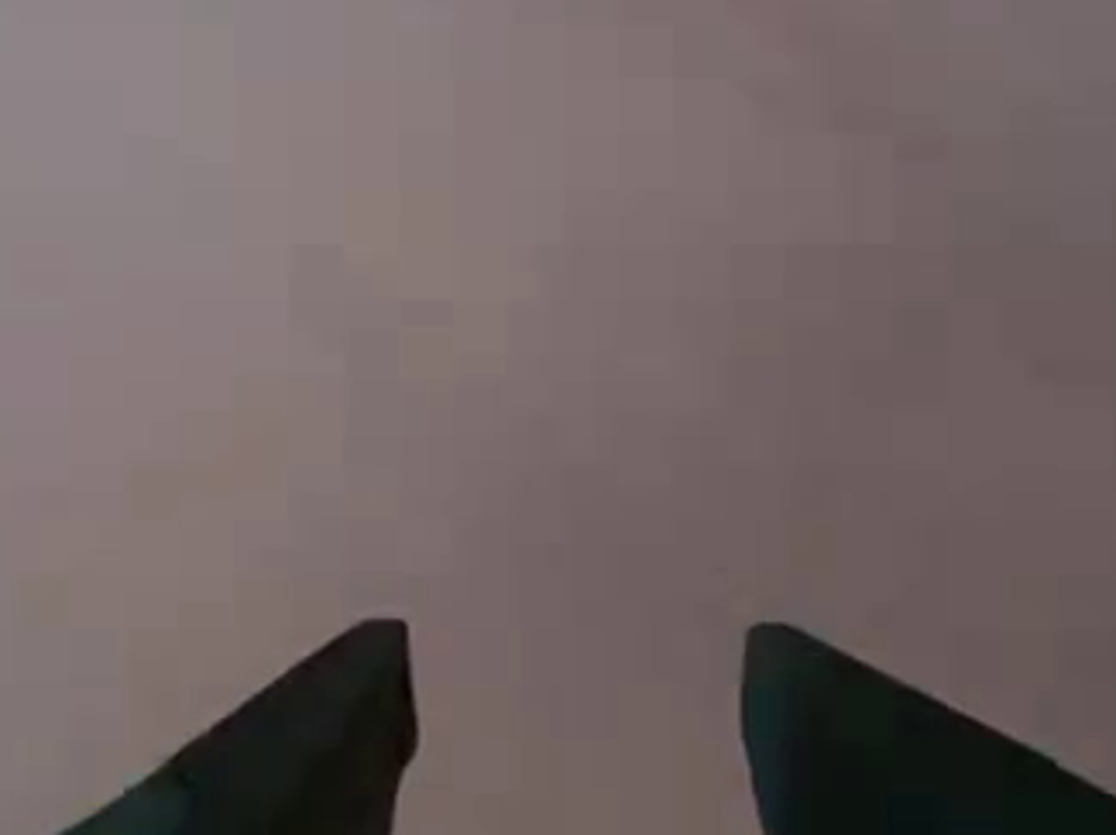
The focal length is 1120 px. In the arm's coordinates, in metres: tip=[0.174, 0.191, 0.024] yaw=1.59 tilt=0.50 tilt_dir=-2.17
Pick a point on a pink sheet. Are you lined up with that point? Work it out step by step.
Pink sheet: pixel (558, 273)
Spot straight below the gripper: (655, 620)
Offset right in the image ≈ -0.012 m
Offset up in the image ≈ 0.044 m
Image right, in the arm's axes = (cos(yaw), sin(yaw)) = (cos(1.59), sin(1.59)) = (-0.019, 1.000)
Image up, in the arm's axes = (-sin(yaw), cos(yaw)) = (-1.000, -0.019)
Move = offset right * image right + offset up * image up = -0.012 * (-0.019, 1.000) + 0.044 * (-1.000, -0.019) = (-0.044, -0.013) m
Goal = tip + move = (0.174, 0.191) + (-0.044, -0.013) = (0.130, 0.178) m
Distance to move = sqrt((-0.044)^2 + (-0.013)^2) = 0.046 m
Lined up (within 0.02 m)? 0.046 >= 0.02, so no
